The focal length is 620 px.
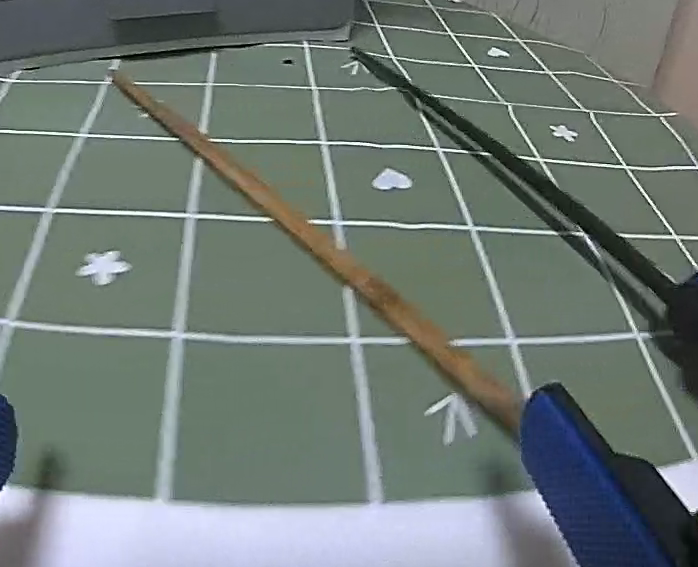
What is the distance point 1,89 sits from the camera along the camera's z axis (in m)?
0.240

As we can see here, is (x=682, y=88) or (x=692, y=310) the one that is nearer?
(x=692, y=310)

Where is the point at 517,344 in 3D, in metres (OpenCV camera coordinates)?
(0.051, 0.019, 0.180)

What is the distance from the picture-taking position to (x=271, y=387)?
0.510 ft

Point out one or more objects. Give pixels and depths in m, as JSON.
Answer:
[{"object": "wooden chopstick", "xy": [315, 243], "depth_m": 0.195}, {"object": "green tablecloth", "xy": [25, 263], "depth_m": 0.169}]

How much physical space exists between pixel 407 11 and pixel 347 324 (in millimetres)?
287

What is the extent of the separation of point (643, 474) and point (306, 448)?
0.082 metres

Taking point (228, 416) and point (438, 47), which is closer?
point (228, 416)

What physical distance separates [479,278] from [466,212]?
0.034m

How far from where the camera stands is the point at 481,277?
0.198 m

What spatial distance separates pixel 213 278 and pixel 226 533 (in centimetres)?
7.9

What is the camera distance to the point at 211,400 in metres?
0.149

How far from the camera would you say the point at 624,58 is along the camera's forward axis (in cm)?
81.1

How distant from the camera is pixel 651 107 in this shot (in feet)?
1.049

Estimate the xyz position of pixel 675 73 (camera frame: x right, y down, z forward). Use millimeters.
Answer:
(508, -302, 806)

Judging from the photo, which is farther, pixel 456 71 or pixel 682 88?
pixel 682 88

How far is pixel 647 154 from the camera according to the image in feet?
0.917

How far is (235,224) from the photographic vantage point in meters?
0.197
